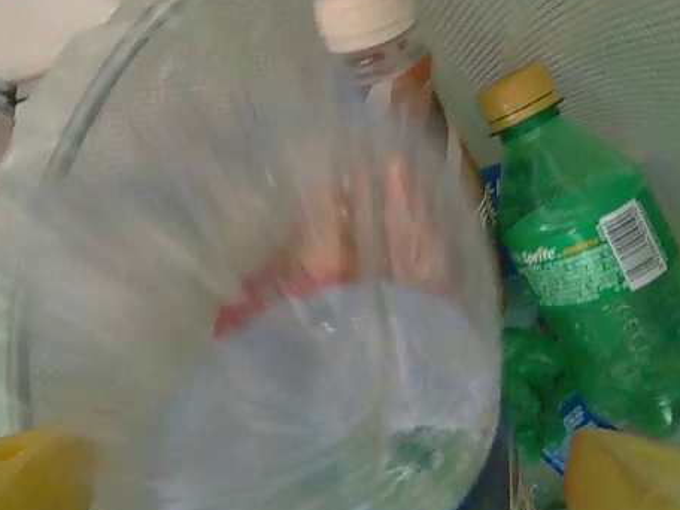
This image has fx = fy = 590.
**Estimate the distance from the camera to the spot at pixel (658, 243). Answer in centimeters. Tell me briefly.**
About 22.6 centimeters.

**How far back from the lens is the spot at pixel (225, 5)? Answer in centimeters. Tell me briefly.**
It's roughly 21.0 centimeters from the lens.

**Can you tell how far the spot at pixel (194, 103) is from the camera? Answer in centimeters. Tell me briefly.**
It's 23.9 centimeters away.

**I'm checking: the spot at pixel (84, 381) further than 9.4 centimeters from the camera? Answer yes or no.**
yes

